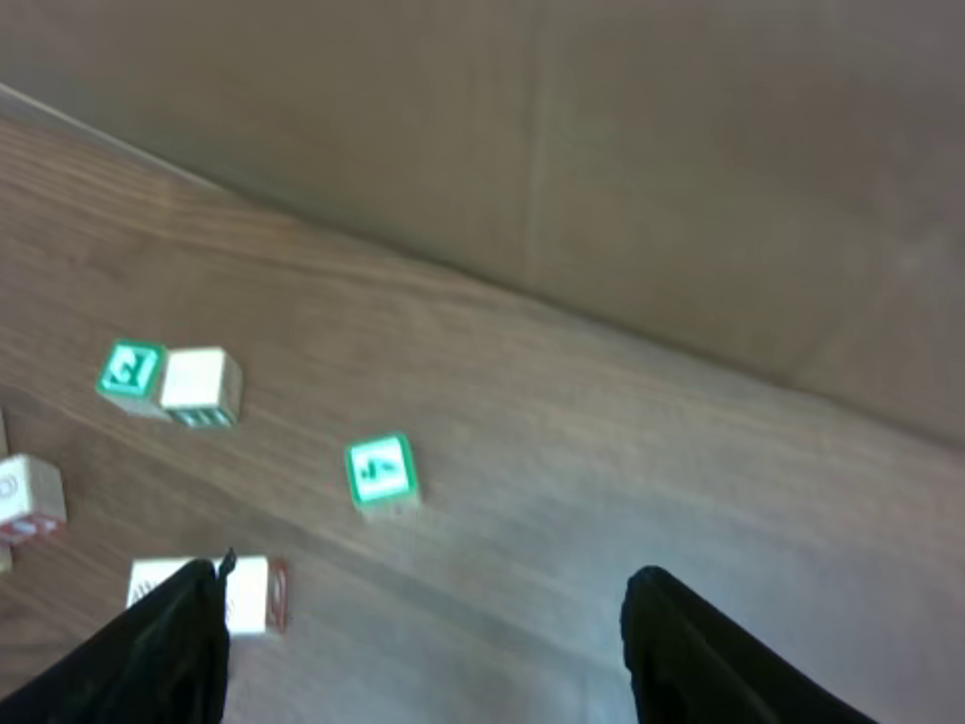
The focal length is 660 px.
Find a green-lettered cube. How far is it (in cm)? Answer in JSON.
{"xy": [382, 489], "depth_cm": 29.6}
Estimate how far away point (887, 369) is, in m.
0.291
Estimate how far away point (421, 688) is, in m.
0.287
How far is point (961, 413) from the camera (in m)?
0.295
